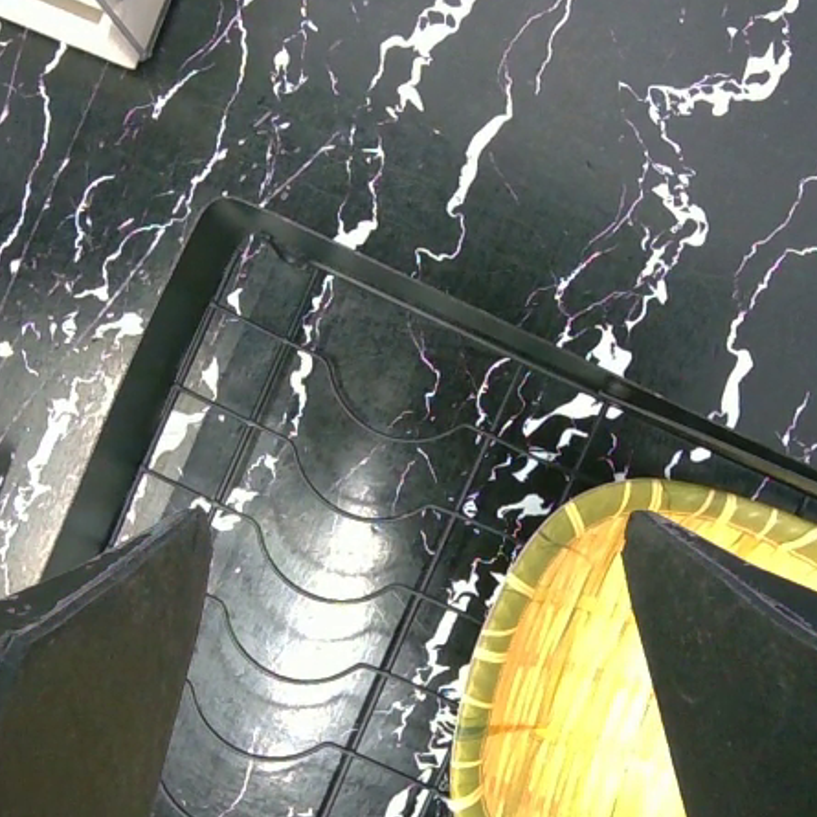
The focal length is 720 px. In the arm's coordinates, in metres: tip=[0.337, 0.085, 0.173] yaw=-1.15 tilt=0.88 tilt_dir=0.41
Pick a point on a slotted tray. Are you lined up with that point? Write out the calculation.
Slotted tray: at (371, 437)
Going straight down, the gripper lands at: (417, 482)
Error right in the picture ~ -0.020 m
Error up in the picture ~ 0.020 m
Picture right, in the arm's axes = (cos(yaw), sin(yaw)) = (cos(-1.15), sin(-1.15)) = (0.408, -0.913)
Picture up, in the arm's axes = (-sin(yaw), cos(yaw)) = (0.913, 0.408)
Move = error right * picture right + error up * picture up = -0.020 * (0.408, -0.913) + 0.020 * (0.913, 0.408) = (0.010, 0.026) m
New position = tip + move = (0.337, 0.085) + (0.010, 0.026) = (0.347, 0.111) m
Distance to move = sqrt(0.010**2 + 0.026**2) = 0.028 m
Lined up (within 0.02 m)? 0.028 >= 0.02, so no
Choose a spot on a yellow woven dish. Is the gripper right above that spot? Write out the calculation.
Yellow woven dish: at (564, 777)
Going straight down, the gripper lands at: (417, 482)
Error right in the picture ~ 0.056 m
Error up in the picture ~ -0.113 m
Picture right, in the arm's axes = (cos(yaw), sin(yaw)) = (cos(-1.15), sin(-1.15)) = (0.408, -0.913)
Picture up, in the arm's axes = (-sin(yaw), cos(yaw)) = (0.913, 0.408)
Move = error right * picture right + error up * picture up = 0.056 * (0.408, -0.913) + (-0.113) * (0.913, 0.408) = (-0.080, -0.097) m
New position = tip + move = (0.337, 0.085) + (-0.080, -0.097) = (0.257, -0.012) m
Distance to move = sqrt((-0.080)**2 + (-0.097)**2) = 0.126 m
Lined up (within 0.02 m)? 0.126 >= 0.02, so no
